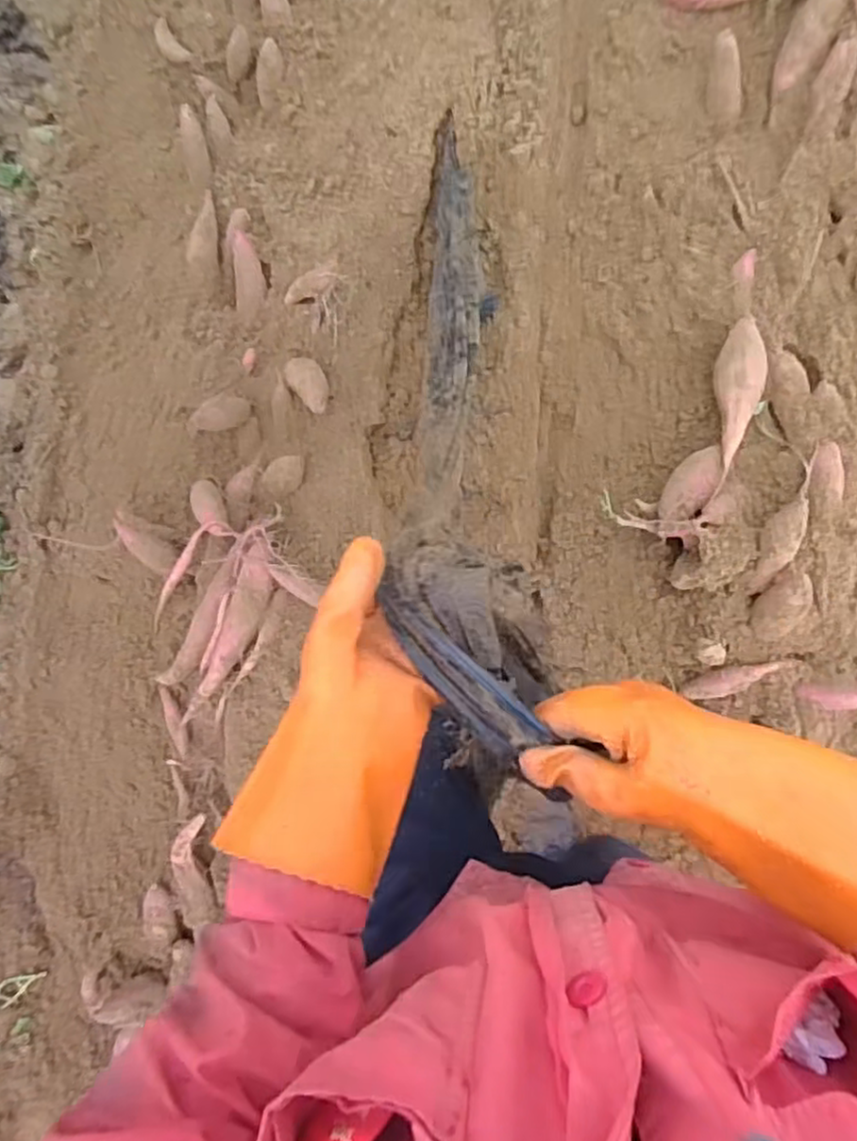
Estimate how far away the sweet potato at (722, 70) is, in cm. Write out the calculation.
Edges: (724, 29), (724, 125)
True size ≈ 16.1 cm
Size in pixels = 125 − 29 = 96 px
Focal length ≈ 710 px
Depth = focal length × true size / size in pixels = 710 × 16.1 / 96 = 119.1 cm
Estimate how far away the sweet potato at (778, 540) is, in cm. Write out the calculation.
Edges: (799, 496), (757, 594)
True size ≈ 16.1 cm
Size in pixels = √((799 − 757)² + (594 − 496)²) = 107 px
Depth = focal length × true size / size in pixels = 710 × 16.1 / 107 = 106.8 cm
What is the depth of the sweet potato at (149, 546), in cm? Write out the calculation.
Edges: (112, 524), (174, 565)
True size ≈ 12.0 cm
Size in pixels = √((174 − 112)² + (565 − 524)²) = 74 px
Depth = focal length × true size / size in pixels = 710 × 12.0 / 74 = 115.1 cm
